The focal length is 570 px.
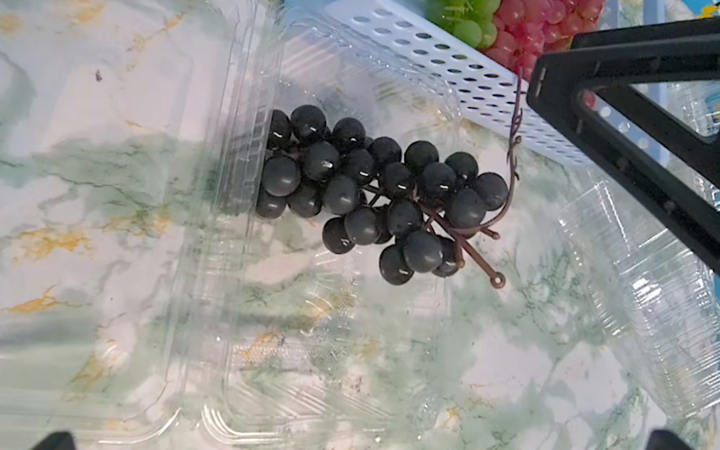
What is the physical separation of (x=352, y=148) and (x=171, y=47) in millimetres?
101

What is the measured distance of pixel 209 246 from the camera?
0.279 meters

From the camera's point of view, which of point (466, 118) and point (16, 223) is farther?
point (466, 118)

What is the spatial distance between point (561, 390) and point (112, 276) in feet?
1.255

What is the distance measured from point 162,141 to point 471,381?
0.870ft

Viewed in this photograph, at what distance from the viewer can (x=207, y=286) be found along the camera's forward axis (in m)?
0.278

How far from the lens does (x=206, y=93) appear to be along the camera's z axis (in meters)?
0.277

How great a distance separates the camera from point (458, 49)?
0.921ft

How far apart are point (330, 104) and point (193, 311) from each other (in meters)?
0.134

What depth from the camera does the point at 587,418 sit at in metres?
0.525

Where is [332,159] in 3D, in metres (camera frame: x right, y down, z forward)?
(-0.013, -0.032, 0.282)

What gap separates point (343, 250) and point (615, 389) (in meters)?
0.382

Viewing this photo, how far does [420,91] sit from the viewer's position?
1.265ft

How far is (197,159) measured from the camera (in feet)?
0.898

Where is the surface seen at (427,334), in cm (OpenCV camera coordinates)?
(4.4, 6.3, 38.4)

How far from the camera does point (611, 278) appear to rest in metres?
0.558

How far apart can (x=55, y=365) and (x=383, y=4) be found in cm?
19.5

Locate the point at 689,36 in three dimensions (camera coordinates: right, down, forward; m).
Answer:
(0.093, -0.050, 0.159)

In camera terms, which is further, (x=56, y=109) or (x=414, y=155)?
(x=414, y=155)

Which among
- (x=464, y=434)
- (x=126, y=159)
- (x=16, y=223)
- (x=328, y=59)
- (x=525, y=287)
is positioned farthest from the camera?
(x=525, y=287)

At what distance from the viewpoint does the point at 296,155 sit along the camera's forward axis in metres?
0.286

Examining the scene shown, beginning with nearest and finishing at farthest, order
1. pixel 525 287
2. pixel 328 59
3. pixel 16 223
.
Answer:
pixel 16 223
pixel 328 59
pixel 525 287

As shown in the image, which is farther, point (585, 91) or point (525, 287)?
point (525, 287)
